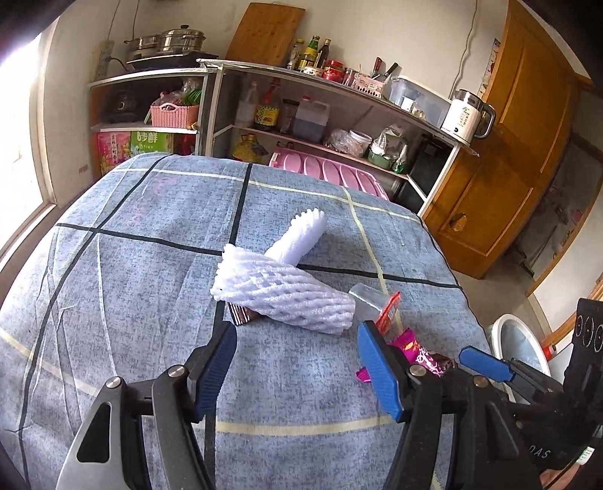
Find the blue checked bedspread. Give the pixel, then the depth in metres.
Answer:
[132, 302], 0.152 metres

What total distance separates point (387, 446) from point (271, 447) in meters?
0.09

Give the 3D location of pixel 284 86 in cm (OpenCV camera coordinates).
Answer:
(-7.1, -88.8, 90.7)

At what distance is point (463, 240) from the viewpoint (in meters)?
1.17

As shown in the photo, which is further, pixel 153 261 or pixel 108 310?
pixel 153 261

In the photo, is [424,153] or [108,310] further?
[424,153]

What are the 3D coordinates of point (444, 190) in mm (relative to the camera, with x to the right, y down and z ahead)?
(767, -388, 1002)

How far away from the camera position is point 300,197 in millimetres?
332

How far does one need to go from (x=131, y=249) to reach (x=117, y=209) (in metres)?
0.09

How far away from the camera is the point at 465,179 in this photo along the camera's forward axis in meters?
0.93

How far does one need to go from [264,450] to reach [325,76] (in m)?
1.23

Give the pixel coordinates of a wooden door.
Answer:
(516, 151)

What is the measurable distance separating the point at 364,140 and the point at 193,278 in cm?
113.9

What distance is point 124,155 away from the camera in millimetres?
834

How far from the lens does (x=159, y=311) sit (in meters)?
0.16

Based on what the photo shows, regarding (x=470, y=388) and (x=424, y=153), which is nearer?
(x=470, y=388)

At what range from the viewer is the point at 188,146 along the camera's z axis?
0.93 metres

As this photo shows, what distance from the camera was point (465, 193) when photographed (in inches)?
38.53

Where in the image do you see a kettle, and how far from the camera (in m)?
[467, 117], 0.595 m

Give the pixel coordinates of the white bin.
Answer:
(516, 339)

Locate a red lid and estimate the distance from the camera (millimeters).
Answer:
(386,311), 177 millimeters

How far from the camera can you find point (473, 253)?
4.010 feet

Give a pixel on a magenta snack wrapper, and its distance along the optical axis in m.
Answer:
(411, 349), 0.157 m
